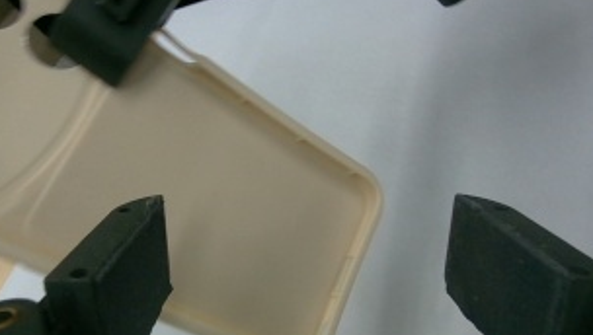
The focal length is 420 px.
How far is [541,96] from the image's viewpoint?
0.861 ft

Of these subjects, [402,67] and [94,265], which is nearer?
[94,265]

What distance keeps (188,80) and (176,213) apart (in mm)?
48

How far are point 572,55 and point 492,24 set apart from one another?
6.2 cm

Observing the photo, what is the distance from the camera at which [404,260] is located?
23.1cm

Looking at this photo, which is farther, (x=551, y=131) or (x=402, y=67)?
(x=402, y=67)

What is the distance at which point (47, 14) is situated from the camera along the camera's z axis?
0.14 m

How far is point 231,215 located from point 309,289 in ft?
0.15

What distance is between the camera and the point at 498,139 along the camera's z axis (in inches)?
10.05

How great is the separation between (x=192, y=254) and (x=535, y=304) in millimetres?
108

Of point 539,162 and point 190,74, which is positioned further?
point 539,162

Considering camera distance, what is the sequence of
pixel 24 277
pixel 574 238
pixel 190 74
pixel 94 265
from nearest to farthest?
pixel 94 265 < pixel 190 74 < pixel 574 238 < pixel 24 277

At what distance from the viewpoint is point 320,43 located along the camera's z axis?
0.39 metres

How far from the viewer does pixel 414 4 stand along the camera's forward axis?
0.36m

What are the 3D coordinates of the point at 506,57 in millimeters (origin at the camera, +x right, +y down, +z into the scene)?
(138, -73, 292)

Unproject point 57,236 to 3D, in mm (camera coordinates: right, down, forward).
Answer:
(-74, 21, 126)

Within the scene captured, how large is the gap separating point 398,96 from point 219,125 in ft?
0.61

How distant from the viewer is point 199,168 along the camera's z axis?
0.15m

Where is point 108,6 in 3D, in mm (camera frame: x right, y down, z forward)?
(-56, -48, 125)

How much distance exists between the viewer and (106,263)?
0.06 m

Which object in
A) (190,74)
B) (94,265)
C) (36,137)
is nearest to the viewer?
(94,265)

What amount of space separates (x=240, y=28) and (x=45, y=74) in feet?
1.17

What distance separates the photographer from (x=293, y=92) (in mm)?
360
